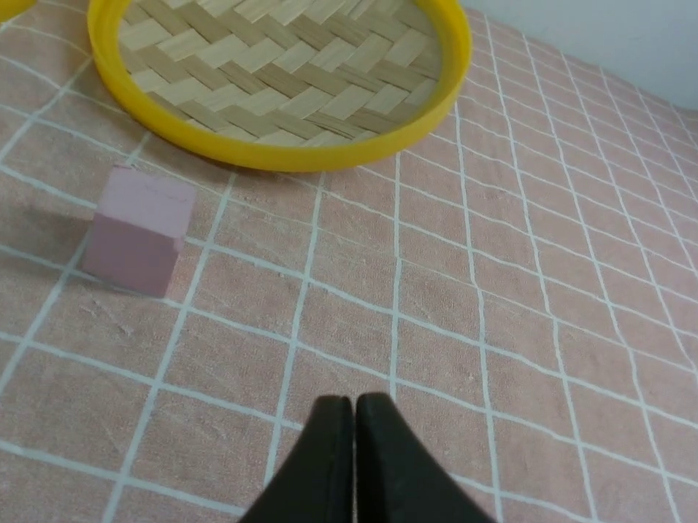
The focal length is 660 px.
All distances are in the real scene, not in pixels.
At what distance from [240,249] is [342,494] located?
23.5 centimetres

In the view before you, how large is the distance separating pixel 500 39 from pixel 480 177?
0.29 meters

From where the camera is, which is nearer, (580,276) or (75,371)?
(75,371)

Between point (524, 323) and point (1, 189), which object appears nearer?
point (1, 189)

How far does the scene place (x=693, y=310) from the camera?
0.45m

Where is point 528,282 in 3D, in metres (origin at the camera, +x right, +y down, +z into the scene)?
(0.105, 0.012, 0.391)

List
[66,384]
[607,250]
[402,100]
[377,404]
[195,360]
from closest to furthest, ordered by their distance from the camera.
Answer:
1. [377,404]
2. [66,384]
3. [195,360]
4. [402,100]
5. [607,250]

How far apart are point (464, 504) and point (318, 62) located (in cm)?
37.1

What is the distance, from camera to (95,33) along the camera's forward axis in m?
0.37

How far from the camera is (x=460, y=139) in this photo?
0.49 metres

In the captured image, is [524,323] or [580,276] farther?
[580,276]

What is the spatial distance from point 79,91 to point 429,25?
217 millimetres

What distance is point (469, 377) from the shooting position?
1.030 ft

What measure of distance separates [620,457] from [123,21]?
36.2cm

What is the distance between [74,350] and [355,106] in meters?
0.22

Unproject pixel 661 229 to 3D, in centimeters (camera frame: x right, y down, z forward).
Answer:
(23.8, -2.4, 51.6)

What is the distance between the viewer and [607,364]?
365 millimetres

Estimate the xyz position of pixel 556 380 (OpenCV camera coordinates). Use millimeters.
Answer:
(105, 60, 338)

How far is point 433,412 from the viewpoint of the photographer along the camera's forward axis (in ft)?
0.94

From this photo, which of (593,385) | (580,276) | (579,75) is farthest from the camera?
(579,75)

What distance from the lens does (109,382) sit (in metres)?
0.24

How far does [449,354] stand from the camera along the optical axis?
31.9cm

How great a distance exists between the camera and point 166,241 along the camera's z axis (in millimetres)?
251
